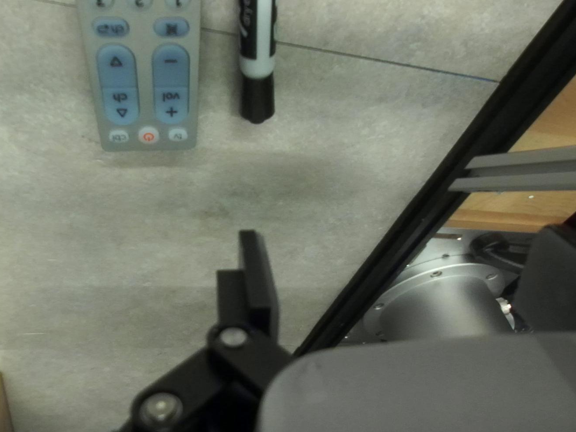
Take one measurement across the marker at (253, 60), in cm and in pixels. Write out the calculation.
Actual span ~ 1.5 cm
Edges: (239, 61), (274, 60)
Apparent span = sqrt((274 - 239)**2 + (61 - 60)**2) = 35 px
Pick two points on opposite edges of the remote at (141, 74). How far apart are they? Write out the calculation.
Actual span ~ 4.6 cm
Edges: (89, 74), (198, 74)
Apparent span = 198 - 89 = 109 px
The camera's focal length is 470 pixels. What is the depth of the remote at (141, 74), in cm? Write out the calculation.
Depth = focal length * actual span / apparent span = 470 * 4.6 / 109 = 19.8 cm
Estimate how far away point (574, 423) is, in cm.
6.7
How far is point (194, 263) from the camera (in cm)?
34.6
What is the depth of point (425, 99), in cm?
25.7
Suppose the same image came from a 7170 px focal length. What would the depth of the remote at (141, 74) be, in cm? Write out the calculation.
Depth = focal length * actual span / apparent span = 7170 * 4.6 / 109 = 302.6 cm
